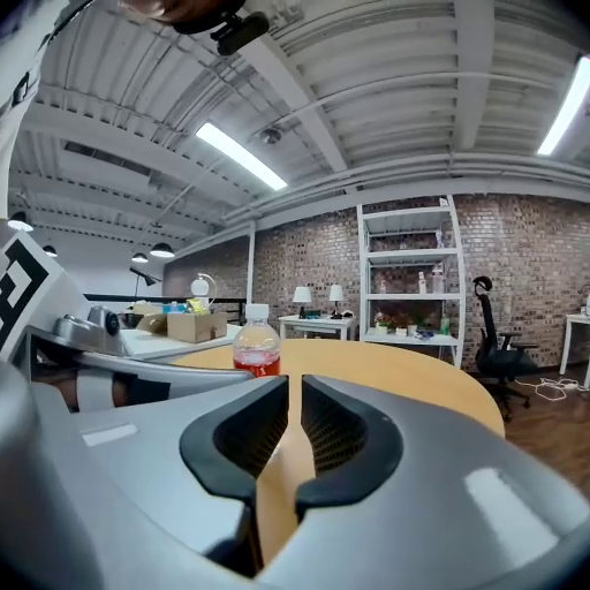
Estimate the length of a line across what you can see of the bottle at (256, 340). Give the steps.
Actual size ≈ 5.8 cm
Opposite edges: (234, 340), (279, 340)
Apparent size = 279 - 234 = 45 px
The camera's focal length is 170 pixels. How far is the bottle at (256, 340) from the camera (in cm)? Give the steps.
Depth = focal length × actual size / apparent size = 170 × 5.8 / 45 = 21.9 cm
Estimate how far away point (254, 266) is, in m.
3.40
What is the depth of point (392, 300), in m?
2.06
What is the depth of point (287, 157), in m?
2.17
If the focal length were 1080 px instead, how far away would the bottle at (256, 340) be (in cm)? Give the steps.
Depth = focal length × actual size / apparent size = 1080 × 5.8 / 45 = 139.2 cm
